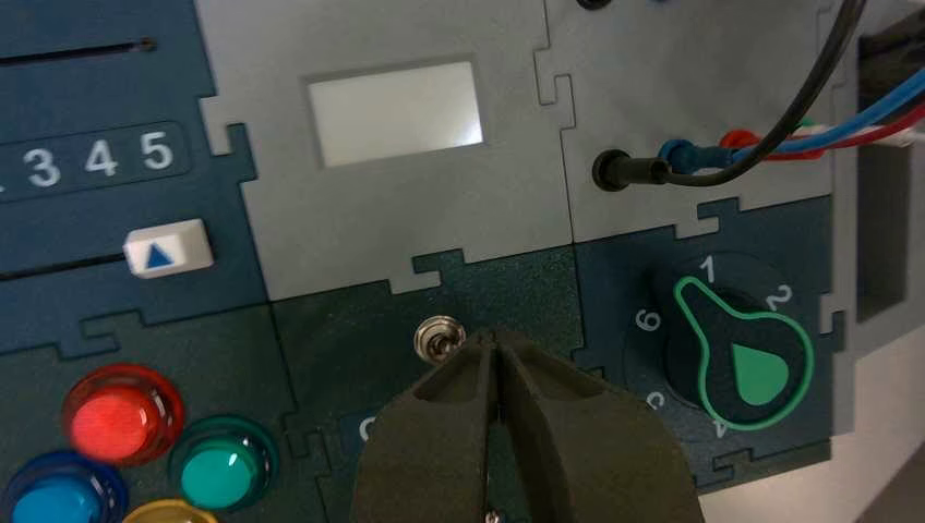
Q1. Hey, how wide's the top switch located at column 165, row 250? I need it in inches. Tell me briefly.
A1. Best guess: 0.5 in.

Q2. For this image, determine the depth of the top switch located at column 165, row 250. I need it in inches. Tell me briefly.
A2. Around 4.9 in.

